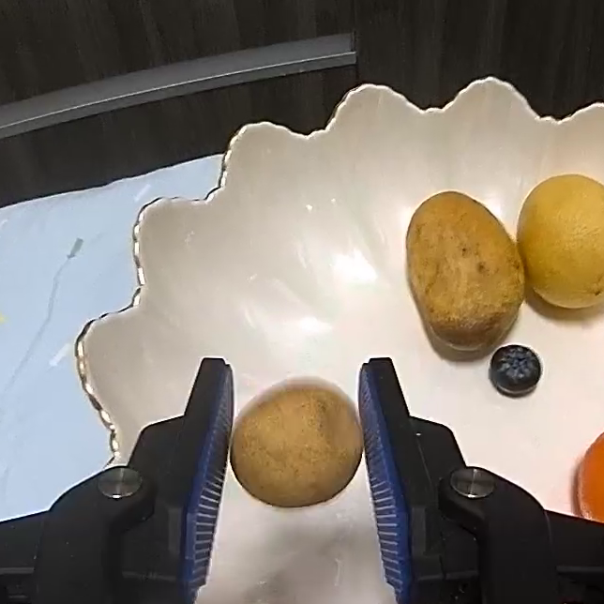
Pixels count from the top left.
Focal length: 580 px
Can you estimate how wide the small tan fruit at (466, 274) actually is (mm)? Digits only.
49
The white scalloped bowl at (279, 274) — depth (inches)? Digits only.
10.0
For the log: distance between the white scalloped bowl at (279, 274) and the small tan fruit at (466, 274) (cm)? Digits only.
8.2
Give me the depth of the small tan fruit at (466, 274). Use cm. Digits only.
22.4
